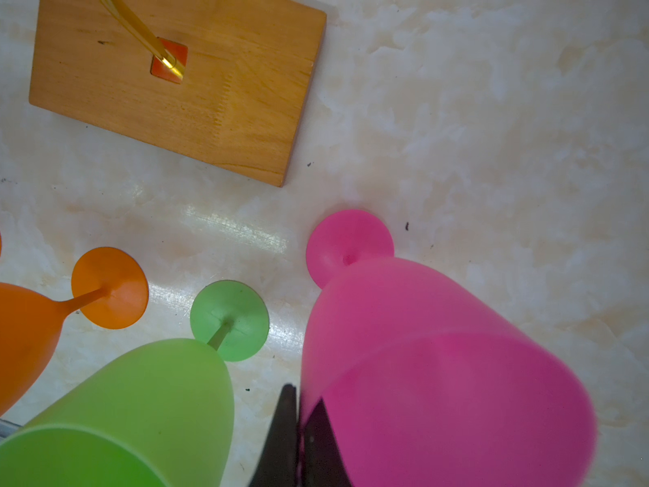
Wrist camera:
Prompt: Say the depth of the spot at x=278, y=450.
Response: 0.065 m

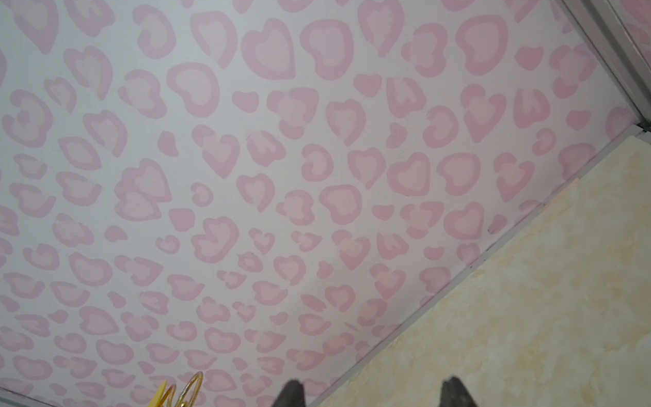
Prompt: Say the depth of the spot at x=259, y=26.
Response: 0.465 m

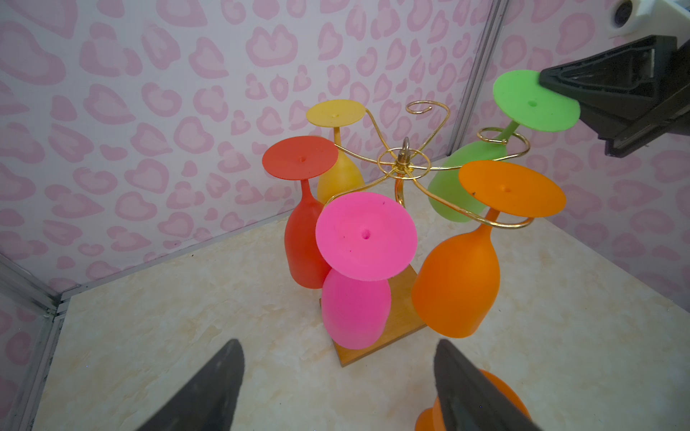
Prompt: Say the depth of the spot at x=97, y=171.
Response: 0.455 m

